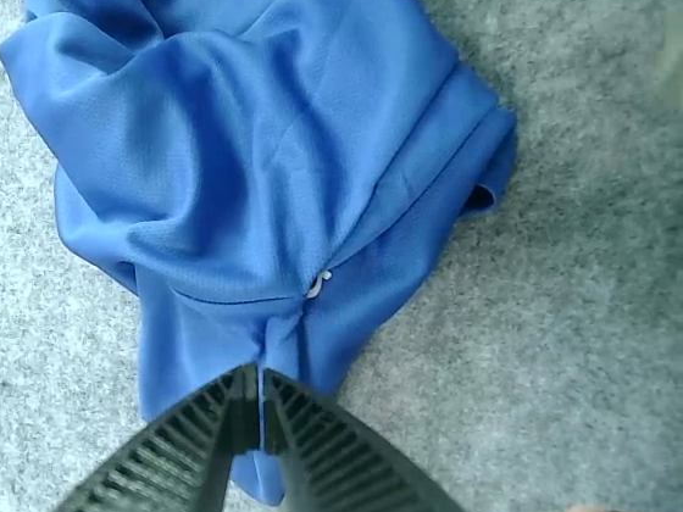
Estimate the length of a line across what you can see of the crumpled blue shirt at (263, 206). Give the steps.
True span ~ 16.2 cm
Edge pixels: (55, 206), (494, 206)
Apparent span = 494 - 55 = 439 px
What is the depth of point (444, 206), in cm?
18.0
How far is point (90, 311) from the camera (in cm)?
26.9
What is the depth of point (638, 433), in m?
0.19
